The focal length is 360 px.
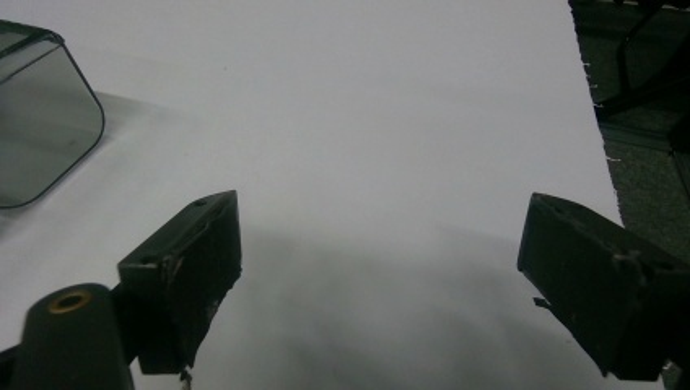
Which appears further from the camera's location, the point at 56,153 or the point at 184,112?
the point at 184,112

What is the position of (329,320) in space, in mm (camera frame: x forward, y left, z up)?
(119, 5, -43)

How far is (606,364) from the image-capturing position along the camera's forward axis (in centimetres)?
6.7

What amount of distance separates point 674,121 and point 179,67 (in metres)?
1.620

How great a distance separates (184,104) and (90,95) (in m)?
0.043

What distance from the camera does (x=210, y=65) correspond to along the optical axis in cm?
21.5

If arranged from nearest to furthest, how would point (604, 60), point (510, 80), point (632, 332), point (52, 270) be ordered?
1. point (632, 332)
2. point (52, 270)
3. point (510, 80)
4. point (604, 60)

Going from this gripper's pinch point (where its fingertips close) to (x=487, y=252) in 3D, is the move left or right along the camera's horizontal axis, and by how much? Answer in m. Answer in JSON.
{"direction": "right", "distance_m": 0.046}

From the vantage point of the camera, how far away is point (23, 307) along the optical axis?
0.119m

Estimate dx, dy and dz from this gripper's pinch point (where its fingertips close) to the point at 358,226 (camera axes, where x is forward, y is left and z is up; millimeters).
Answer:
(31, 3, -6)

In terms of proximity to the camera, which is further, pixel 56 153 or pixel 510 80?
pixel 510 80

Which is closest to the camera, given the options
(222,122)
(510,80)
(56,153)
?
(56,153)

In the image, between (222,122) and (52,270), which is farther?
(222,122)

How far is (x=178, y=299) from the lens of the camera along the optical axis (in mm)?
66

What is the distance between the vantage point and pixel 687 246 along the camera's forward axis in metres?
0.925

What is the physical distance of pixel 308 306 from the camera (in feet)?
0.401

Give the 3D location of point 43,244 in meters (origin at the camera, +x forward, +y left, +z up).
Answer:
(0.135, 0.116, -0.019)

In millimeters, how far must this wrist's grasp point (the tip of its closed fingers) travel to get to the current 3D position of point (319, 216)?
38

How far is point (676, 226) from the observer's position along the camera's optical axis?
960 mm

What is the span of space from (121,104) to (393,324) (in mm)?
180

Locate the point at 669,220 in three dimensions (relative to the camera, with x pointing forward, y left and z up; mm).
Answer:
(975, -902, -71)

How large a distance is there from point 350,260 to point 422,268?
0.088ft

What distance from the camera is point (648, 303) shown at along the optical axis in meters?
0.061

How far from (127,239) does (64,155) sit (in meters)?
0.053

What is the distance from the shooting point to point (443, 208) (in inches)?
5.87

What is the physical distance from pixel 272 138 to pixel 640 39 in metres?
2.024

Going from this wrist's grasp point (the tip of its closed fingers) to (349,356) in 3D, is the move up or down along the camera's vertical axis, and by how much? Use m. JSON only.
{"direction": "down", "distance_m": 0.045}
